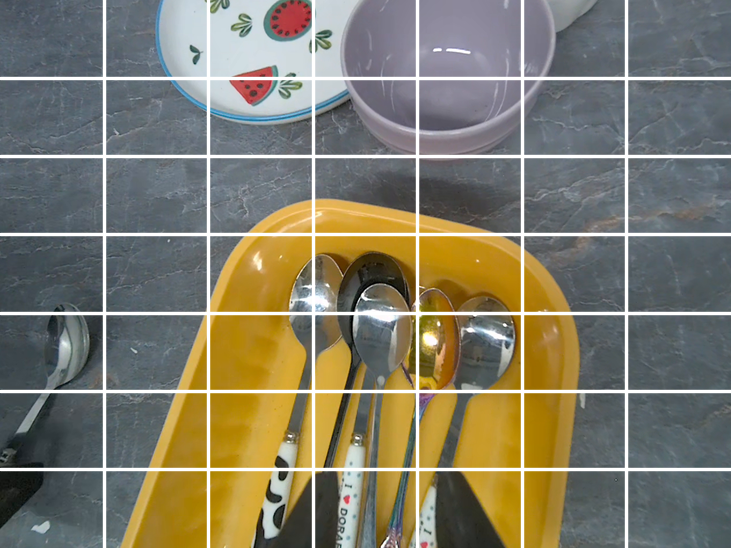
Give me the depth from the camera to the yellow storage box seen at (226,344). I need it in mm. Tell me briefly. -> Depth: 200 millimetres.
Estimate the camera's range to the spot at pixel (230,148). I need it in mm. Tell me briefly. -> About 294 millimetres from the camera.
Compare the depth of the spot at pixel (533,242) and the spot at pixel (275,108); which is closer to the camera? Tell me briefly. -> the spot at pixel (533,242)
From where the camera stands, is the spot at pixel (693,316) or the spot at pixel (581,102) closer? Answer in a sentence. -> I'd say the spot at pixel (693,316).
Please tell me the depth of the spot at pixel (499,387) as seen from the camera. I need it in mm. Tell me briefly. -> Looks like 212 millimetres.
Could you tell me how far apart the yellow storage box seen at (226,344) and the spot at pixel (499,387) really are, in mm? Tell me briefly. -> About 147 millimetres apart.
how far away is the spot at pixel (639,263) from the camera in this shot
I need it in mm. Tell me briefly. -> Close to 219 millimetres.
